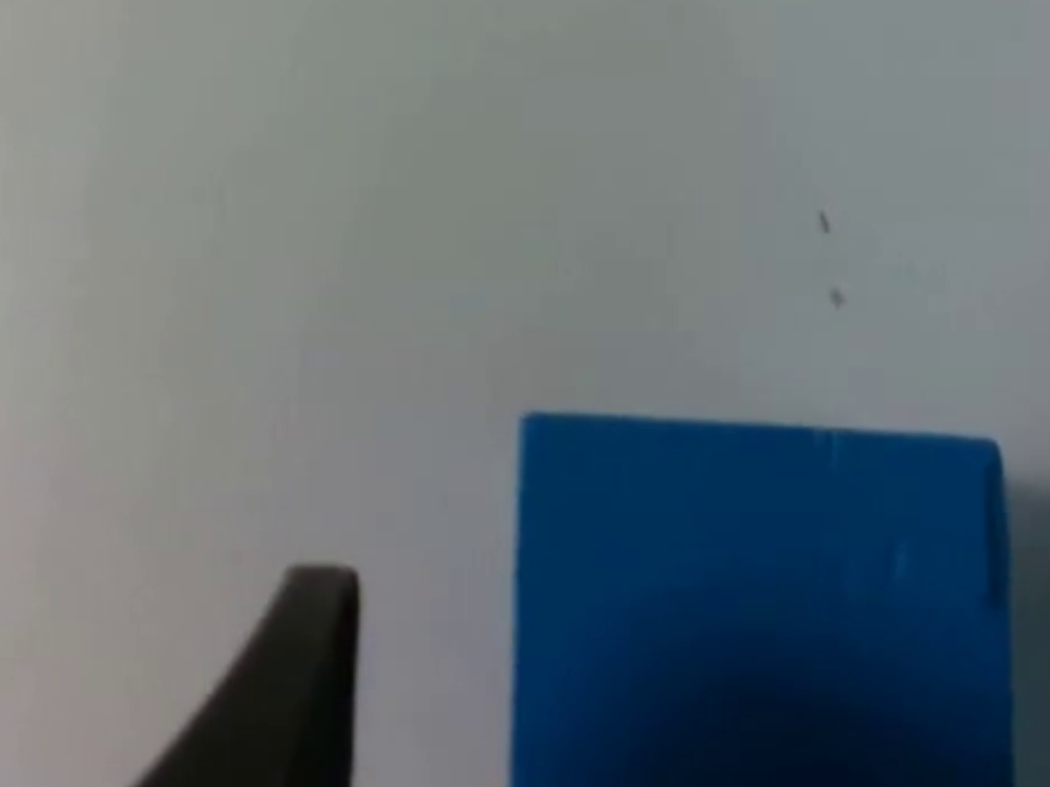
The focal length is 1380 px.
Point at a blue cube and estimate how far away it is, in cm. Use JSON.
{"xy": [756, 611], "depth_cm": 13.7}
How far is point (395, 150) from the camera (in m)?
0.208
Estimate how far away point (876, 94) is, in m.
0.198
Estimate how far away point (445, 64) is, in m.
0.209
